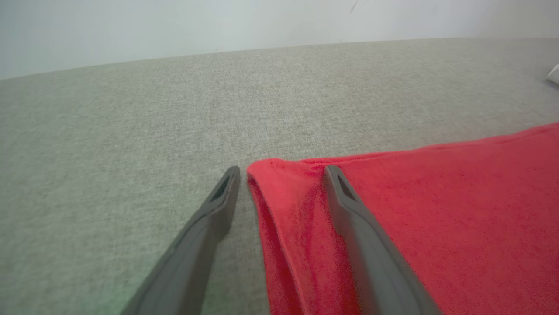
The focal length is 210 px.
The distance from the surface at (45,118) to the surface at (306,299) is 19.0 cm.
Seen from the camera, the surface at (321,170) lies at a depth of 10.7 cm.
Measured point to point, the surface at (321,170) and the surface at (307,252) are 4.1 cm apart.
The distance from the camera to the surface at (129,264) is 7.8 cm.
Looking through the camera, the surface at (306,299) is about 7.2 cm away.
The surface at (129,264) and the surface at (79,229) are 3.0 cm apart.
